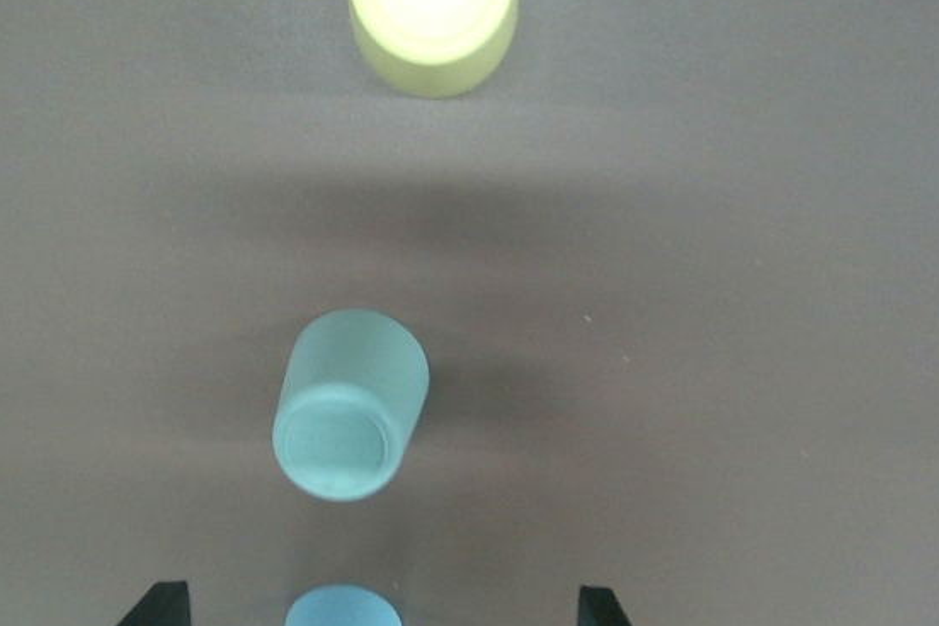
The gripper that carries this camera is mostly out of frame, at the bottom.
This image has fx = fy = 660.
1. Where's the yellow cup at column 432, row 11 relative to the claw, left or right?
right
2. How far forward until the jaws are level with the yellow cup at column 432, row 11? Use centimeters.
7.9
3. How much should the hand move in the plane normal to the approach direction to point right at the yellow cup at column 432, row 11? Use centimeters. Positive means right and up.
[1.1, 17.1]
